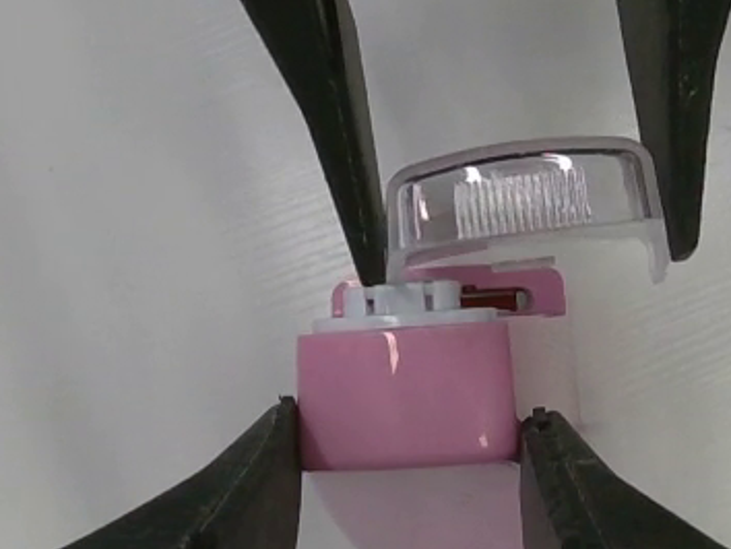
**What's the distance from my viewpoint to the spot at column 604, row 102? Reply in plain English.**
The z-distance from the camera to the spot at column 604, row 102 is 13.6 inches.

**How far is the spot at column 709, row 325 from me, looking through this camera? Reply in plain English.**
The depth of the spot at column 709, row 325 is 12.6 inches.

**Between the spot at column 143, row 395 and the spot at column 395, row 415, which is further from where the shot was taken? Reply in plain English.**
Of the spot at column 395, row 415 and the spot at column 143, row 395, the one with the larger depth is the spot at column 143, row 395.

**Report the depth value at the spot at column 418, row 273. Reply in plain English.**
The z-distance from the camera to the spot at column 418, row 273 is 6.1 inches.

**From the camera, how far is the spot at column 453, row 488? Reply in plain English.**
From the lens, the spot at column 453, row 488 is about 6.1 inches away.

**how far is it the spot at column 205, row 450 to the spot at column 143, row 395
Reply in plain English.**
As the crow flies, the spot at column 205, row 450 to the spot at column 143, row 395 is 1.4 inches.

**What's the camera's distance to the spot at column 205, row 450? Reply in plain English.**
In this image, the depth of the spot at column 205, row 450 is roughly 13.6 inches.

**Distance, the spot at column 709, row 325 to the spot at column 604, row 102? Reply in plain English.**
From the spot at column 709, row 325 to the spot at column 604, row 102 it is 4.2 inches.

